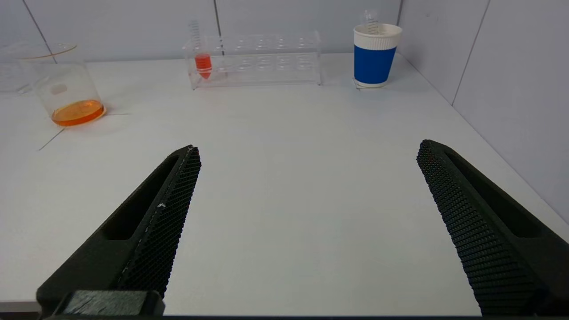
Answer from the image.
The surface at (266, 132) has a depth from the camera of 40.5 cm.
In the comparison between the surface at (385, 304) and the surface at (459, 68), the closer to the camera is the surface at (385, 304).
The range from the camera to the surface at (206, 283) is 23.1 cm.
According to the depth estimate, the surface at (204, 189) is 31.8 cm from the camera.
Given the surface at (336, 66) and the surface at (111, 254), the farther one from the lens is the surface at (336, 66).
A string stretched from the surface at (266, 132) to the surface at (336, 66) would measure 27.8 cm.
